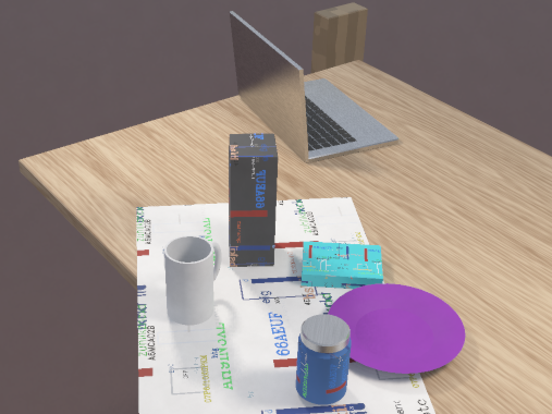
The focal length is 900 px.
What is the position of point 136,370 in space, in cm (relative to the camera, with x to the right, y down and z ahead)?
(-40.0, 47.0, 257.1)

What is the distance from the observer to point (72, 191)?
5.283ft

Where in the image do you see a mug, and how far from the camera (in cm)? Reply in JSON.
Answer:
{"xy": [191, 278], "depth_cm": 126.3}

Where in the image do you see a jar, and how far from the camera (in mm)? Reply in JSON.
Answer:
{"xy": [322, 360], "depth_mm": 1133}

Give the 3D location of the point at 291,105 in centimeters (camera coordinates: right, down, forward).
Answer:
(2.9, -19.1, 168.8)

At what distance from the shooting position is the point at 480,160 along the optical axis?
1.75 m

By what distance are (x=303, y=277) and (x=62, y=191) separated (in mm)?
500

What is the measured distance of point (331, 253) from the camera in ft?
4.69

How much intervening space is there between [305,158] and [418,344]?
535mm

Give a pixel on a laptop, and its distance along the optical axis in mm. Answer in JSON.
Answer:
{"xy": [285, 106], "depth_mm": 1715}

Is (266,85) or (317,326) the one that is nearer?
(317,326)

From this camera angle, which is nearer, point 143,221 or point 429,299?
point 429,299

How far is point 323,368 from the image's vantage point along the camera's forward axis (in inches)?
44.90

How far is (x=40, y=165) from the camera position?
168.5cm

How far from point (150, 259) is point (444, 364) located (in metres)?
0.50

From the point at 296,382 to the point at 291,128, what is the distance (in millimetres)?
658

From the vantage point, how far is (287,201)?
1.60 m

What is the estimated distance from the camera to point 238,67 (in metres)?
1.89

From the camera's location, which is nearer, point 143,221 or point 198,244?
point 198,244

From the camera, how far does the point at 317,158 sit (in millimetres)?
1722

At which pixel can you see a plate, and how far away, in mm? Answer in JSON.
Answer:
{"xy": [400, 328], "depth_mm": 1312}
